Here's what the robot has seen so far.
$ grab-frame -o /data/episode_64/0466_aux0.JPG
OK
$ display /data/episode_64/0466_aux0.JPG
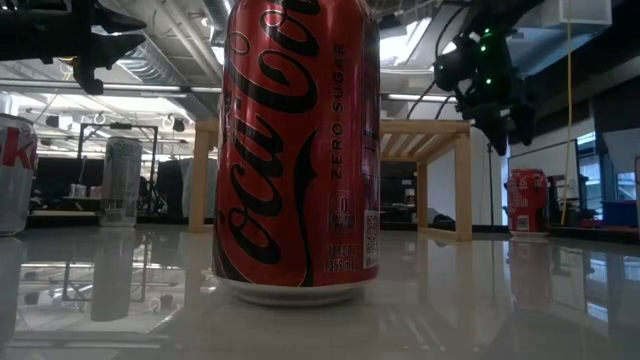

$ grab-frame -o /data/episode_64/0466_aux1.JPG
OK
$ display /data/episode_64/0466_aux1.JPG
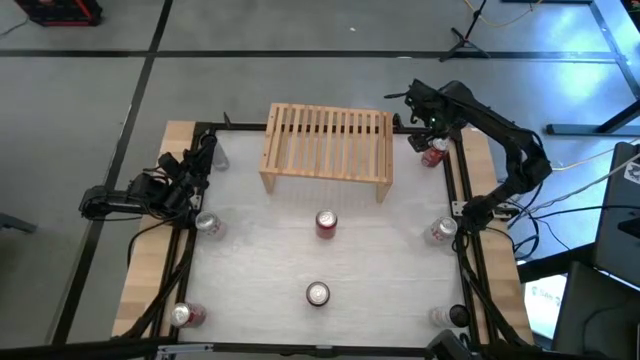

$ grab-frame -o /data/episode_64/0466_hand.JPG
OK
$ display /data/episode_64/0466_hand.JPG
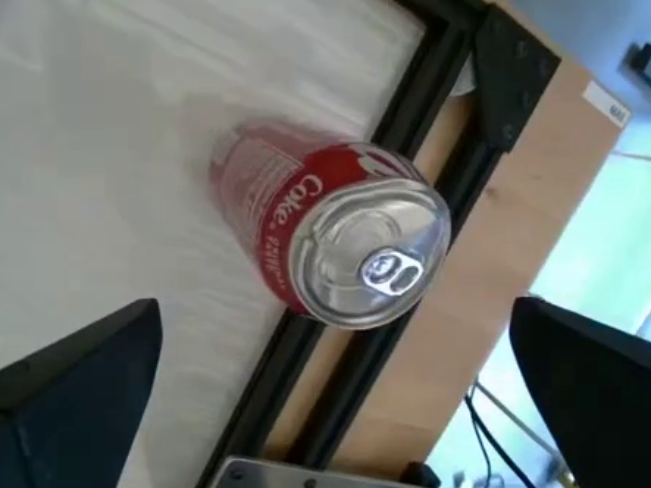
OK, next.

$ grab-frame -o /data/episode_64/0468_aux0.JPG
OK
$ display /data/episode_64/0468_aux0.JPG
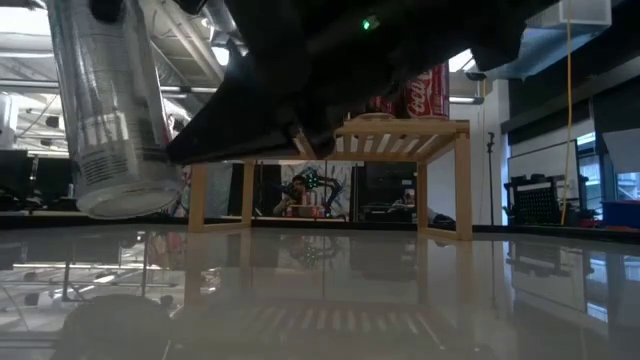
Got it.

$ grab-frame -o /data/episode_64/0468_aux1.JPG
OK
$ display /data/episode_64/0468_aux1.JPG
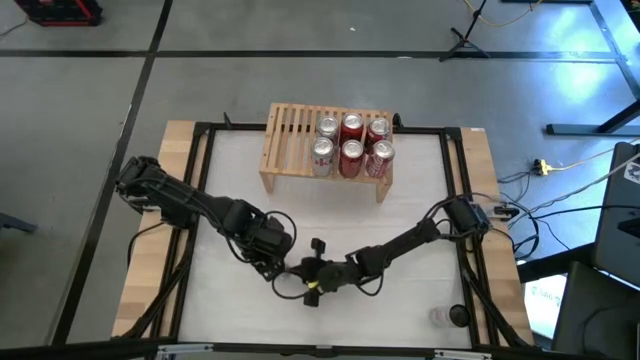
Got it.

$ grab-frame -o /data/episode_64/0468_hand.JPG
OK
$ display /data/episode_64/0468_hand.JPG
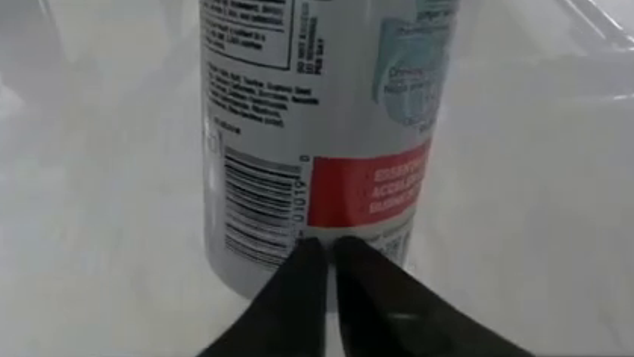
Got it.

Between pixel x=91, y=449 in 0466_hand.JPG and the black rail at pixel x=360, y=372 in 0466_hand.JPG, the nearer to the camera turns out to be pixel x=91, y=449 in 0466_hand.JPG.
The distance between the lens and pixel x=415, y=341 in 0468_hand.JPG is 65 mm.
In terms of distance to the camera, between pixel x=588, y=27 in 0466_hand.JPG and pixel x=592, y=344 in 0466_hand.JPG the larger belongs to pixel x=588, y=27 in 0466_hand.JPG.
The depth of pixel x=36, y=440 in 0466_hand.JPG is 60 mm.
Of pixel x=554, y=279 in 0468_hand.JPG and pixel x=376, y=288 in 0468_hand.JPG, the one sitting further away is pixel x=554, y=279 in 0468_hand.JPG.
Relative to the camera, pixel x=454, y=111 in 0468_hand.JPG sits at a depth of 256 mm.
